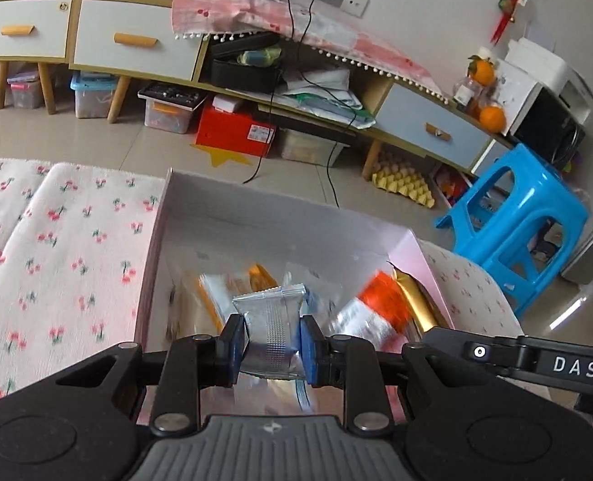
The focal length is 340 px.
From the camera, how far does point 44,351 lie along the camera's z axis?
0.162 metres

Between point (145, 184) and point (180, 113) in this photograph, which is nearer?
point (145, 184)

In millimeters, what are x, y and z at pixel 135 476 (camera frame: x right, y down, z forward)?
(-25, 39, 41)

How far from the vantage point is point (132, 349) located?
86 mm

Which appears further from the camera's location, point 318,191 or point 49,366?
point 318,191

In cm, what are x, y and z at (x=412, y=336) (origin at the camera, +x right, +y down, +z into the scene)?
(9.5, 7.7, 25.5)

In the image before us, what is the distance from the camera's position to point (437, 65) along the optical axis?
1.113m

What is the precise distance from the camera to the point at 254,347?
0.135 metres

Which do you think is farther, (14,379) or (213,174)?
(213,174)

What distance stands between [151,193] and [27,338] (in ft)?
0.581

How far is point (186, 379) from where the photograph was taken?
2.90 inches

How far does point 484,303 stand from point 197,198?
37.6 cm

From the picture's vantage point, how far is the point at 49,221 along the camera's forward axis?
227 mm

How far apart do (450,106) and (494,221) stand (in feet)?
1.309

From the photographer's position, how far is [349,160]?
4.139ft

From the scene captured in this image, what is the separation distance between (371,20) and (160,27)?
728 mm

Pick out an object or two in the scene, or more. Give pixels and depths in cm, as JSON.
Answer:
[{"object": "pink box", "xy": [412, 257], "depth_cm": 34.0}, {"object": "orange-and-white packet", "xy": [374, 313], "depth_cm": 24.6}, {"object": "silver packet", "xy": [269, 322], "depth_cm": 14.4}, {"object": "tabletop", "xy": [23, 254], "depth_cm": 19.7}]

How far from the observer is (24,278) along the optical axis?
187 millimetres
